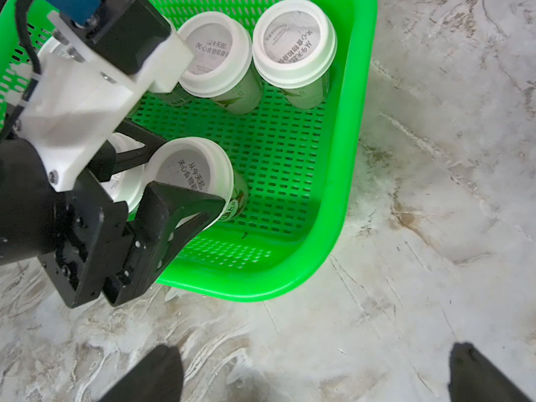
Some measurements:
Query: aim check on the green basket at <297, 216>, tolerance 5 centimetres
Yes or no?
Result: no
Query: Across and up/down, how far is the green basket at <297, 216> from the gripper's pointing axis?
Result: left: 0.018 metres, down: 0.084 metres
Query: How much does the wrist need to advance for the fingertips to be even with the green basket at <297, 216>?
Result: roughly 0.197 metres
